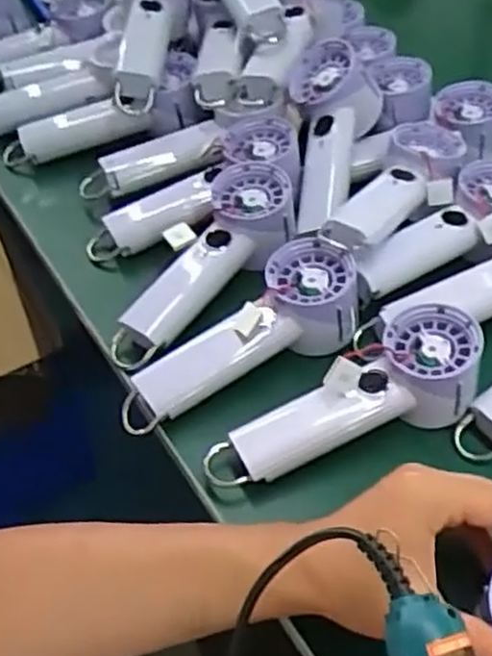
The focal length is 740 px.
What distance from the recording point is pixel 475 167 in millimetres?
620

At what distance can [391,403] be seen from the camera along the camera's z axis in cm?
47.2

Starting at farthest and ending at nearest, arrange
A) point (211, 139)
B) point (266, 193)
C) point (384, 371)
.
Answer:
point (211, 139) → point (266, 193) → point (384, 371)

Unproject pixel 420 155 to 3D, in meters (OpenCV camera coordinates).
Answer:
(0.144, -0.141, 0.622)

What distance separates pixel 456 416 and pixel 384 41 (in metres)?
0.431

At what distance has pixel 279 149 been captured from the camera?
0.646 meters

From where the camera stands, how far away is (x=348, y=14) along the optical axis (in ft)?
2.559

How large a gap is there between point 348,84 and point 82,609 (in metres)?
0.481

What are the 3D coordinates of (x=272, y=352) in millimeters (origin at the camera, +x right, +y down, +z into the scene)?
(19, 18, 528)

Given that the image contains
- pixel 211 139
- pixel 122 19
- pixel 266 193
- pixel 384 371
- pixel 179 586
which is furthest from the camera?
pixel 122 19

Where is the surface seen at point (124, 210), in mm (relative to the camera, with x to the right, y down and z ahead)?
(-99, -94, 628)

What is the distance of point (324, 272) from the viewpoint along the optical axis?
0.535 meters

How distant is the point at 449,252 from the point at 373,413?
18.5 cm

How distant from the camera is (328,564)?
0.370 metres

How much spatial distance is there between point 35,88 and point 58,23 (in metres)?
0.115

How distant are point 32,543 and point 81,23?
1.899 ft

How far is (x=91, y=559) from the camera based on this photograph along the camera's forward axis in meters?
0.415

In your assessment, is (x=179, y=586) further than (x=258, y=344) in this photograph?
No

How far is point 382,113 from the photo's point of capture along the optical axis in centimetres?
70.2

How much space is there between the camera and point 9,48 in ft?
2.660

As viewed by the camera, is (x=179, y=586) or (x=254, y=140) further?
(x=254, y=140)

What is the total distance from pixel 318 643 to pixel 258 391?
179 millimetres

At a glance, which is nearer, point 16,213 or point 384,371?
point 384,371
